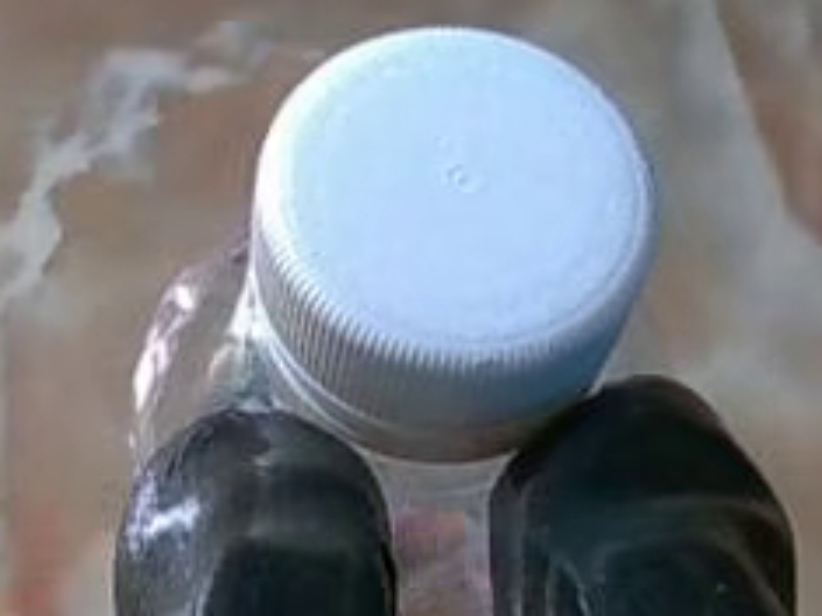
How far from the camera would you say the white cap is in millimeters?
97
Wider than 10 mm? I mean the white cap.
Yes.
